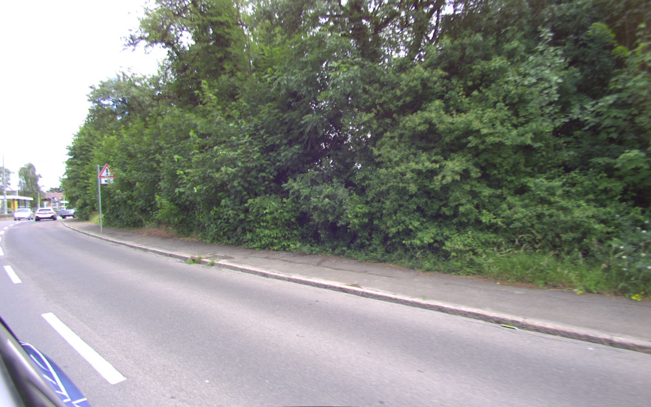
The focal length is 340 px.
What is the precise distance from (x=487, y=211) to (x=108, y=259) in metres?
9.89

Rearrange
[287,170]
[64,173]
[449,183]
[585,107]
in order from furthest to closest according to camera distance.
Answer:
[64,173], [287,170], [449,183], [585,107]

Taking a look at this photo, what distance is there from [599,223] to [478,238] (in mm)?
1846

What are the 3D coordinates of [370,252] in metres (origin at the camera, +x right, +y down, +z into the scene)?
(1.23, 1.20, 8.31)

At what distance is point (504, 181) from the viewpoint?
6775 mm

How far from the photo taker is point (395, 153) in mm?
7163

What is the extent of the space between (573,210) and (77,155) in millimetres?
38630

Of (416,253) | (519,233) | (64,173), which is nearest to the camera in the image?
(519,233)

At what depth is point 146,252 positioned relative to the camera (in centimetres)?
1111

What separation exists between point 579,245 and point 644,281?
1.06m

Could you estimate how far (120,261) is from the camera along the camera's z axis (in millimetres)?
9250

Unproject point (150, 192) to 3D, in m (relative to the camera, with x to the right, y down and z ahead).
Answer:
(-7.92, -0.46, 15.72)

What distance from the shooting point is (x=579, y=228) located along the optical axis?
19.8ft

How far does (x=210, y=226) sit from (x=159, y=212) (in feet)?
17.5

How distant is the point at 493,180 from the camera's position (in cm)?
689

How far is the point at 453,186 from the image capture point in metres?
6.99

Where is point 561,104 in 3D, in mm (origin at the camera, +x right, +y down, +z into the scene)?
(4414, -1742, 6193)

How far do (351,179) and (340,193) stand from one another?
1.78m

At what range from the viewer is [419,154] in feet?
23.2

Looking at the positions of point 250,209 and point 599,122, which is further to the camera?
point 250,209

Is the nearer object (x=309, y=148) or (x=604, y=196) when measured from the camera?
(x=604, y=196)

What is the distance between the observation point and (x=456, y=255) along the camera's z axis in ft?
22.7
